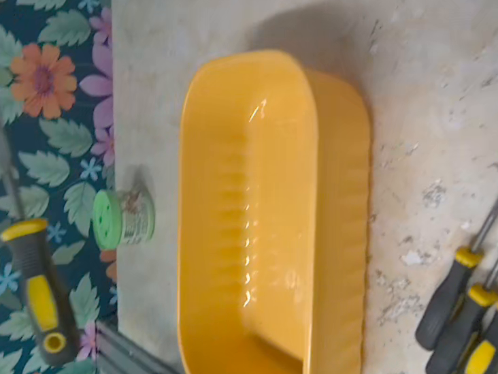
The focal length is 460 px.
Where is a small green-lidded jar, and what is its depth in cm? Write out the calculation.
Pixel: (122, 209)
Endpoints: (123, 191), (123, 244)
Size in the image = 244 - 191 = 53 px
True size: about 6.0 cm
Depth = focal length * true size / size in the image = 460 * 6.0 / 53 = 52.1 cm
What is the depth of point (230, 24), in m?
0.425
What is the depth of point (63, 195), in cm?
69.8
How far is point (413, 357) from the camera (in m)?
0.288
